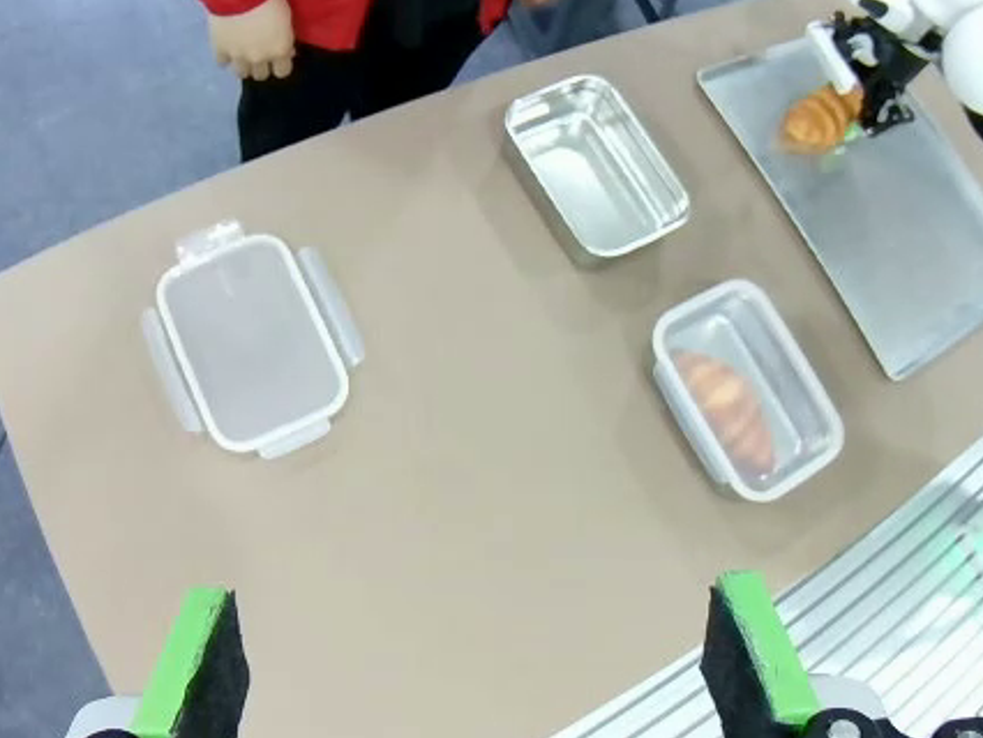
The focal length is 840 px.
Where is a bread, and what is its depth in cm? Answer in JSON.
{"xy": [815, 125], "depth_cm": 85.5}
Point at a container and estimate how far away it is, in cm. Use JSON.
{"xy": [605, 190], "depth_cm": 82.7}
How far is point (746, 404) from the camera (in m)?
0.760
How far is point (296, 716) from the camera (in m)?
0.640
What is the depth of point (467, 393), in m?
0.743
